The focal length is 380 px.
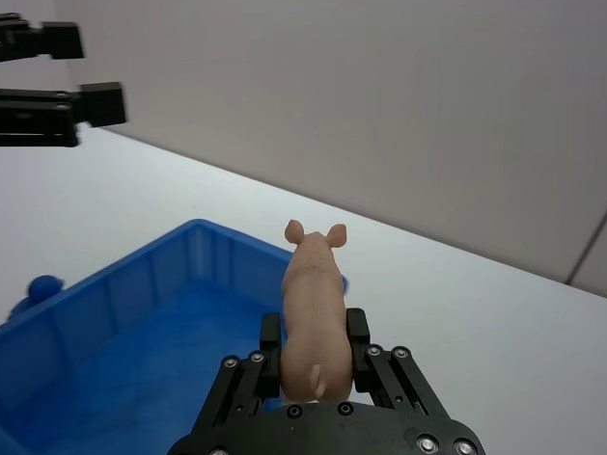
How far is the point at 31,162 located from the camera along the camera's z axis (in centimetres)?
62.1

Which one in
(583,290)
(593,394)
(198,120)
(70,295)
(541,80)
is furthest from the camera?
(198,120)

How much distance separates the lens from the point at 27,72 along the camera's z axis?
0.732 metres

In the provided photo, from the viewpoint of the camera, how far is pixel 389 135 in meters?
0.533

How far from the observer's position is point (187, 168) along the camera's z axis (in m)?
0.678

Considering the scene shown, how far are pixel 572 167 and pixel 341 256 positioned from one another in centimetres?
29.3

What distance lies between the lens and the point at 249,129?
64.2 cm

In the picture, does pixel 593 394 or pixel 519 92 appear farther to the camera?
pixel 519 92

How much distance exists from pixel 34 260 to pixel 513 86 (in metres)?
0.586

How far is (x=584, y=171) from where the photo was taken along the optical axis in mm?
439

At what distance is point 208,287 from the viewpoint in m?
0.410

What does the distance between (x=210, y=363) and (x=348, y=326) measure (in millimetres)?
213

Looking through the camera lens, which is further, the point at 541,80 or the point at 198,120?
the point at 198,120

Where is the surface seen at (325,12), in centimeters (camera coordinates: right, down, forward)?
(3.0, -28.8, 50.4)

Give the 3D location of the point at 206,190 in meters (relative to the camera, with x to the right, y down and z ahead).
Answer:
(-0.156, -0.060, 0.614)

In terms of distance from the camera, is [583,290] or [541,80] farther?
[583,290]

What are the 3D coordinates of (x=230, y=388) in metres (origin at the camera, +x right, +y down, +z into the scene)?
(-0.026, 0.056, 0.132)

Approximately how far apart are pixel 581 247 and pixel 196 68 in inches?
24.79

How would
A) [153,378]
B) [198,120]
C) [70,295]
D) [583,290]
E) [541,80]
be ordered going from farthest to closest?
[198,120] → [583,290] → [541,80] → [153,378] → [70,295]

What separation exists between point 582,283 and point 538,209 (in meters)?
0.117

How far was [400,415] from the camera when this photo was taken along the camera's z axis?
107 millimetres

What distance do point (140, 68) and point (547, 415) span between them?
0.783 m

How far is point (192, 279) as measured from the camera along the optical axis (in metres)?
0.414
